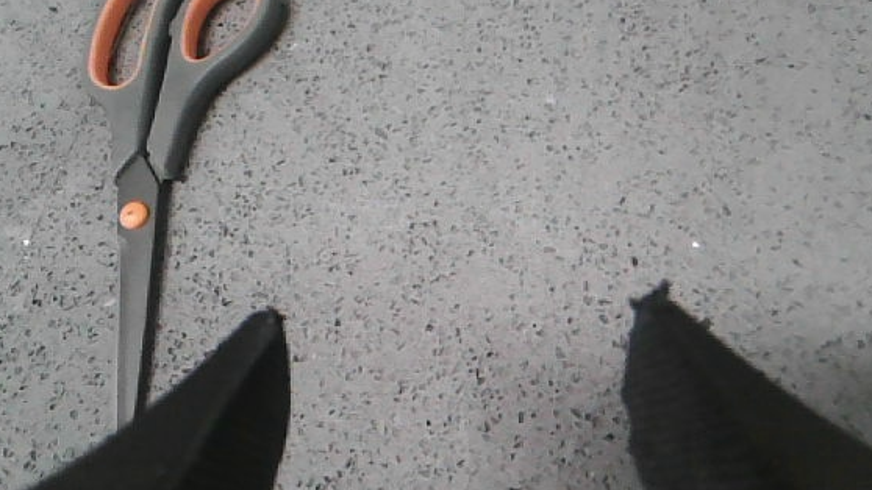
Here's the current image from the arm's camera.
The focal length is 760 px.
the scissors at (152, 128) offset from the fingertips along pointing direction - 17.5 centimeters.
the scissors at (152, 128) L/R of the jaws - Left.
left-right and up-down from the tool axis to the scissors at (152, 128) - Left by 11.4 centimeters and down by 2.1 centimeters.
